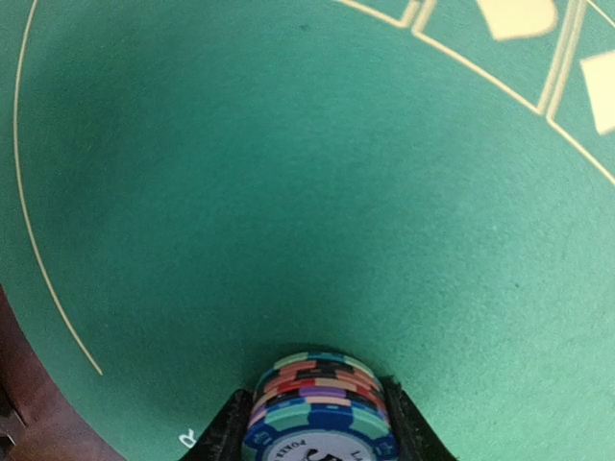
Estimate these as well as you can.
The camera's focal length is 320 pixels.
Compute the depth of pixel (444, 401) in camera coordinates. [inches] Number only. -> 3.7
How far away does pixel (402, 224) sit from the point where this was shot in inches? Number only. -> 3.2
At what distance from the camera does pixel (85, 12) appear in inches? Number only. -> 2.7
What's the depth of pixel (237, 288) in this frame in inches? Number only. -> 3.4
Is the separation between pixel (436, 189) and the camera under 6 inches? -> Yep
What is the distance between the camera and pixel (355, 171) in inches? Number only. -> 3.1
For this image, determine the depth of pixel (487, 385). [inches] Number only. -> 3.6
